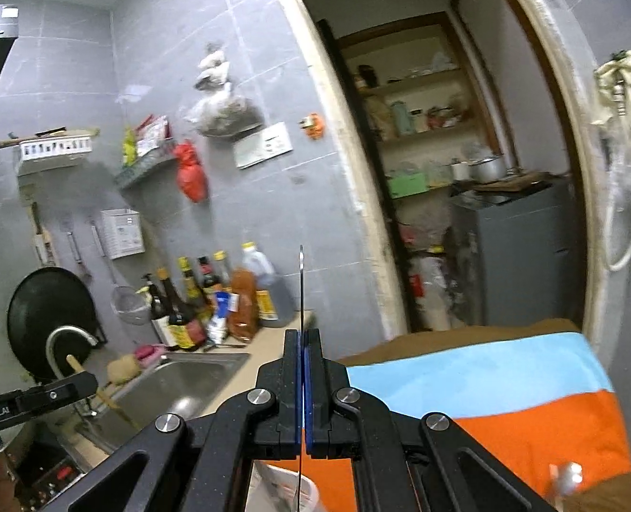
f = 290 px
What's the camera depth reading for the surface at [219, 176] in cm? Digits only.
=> 84.6
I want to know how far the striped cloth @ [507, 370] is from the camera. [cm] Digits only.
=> 36.2
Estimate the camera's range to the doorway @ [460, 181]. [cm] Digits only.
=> 171.1
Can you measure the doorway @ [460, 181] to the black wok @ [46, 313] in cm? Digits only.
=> 214.1
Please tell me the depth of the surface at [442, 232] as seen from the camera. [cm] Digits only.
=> 185.8
